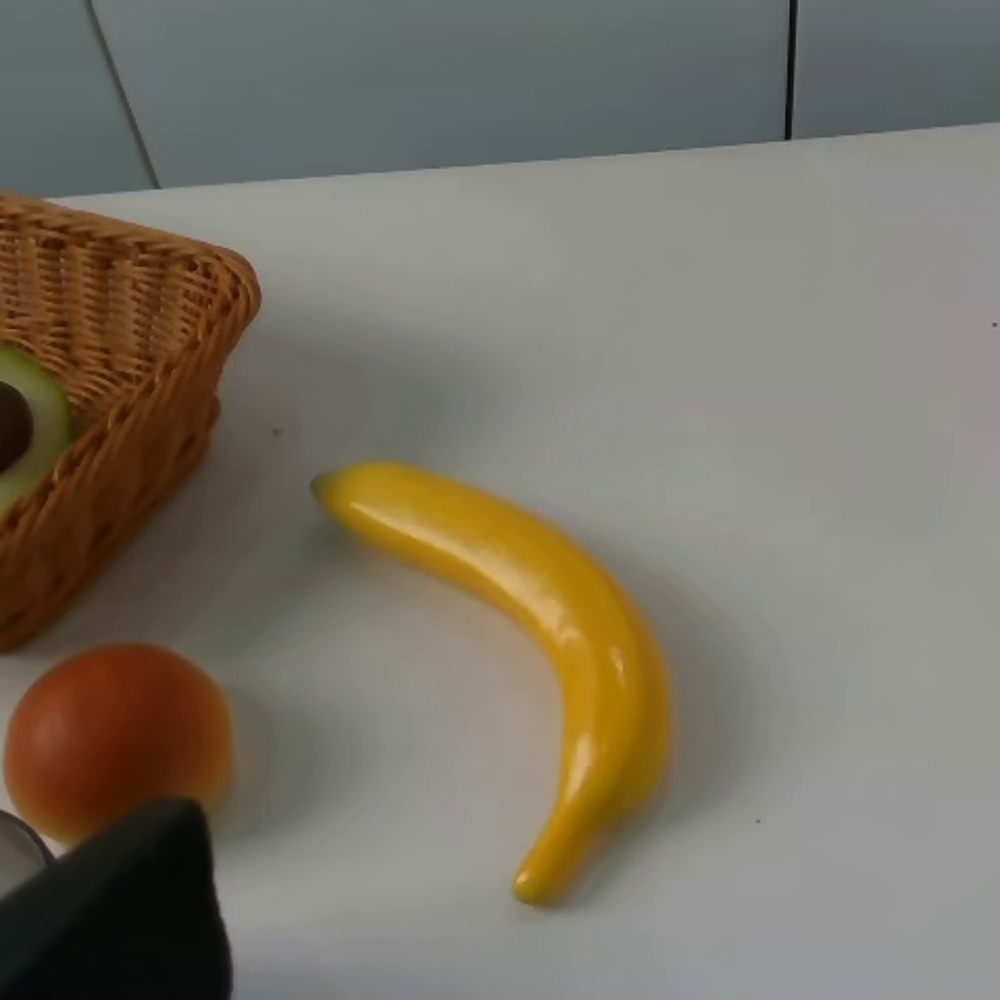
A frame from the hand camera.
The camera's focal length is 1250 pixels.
1. What is the lateral distance, with direction, from the gripper tips to the small orange-red fruit located at (115, 734)?
Options: 17 cm to the right | 17 cm to the left
17 cm to the left
2. Looking down the gripper's axis, how far ahead of the tips is the small orange-red fruit located at (115, 734)?
Options: 6 cm | 11 cm | 23 cm
23 cm
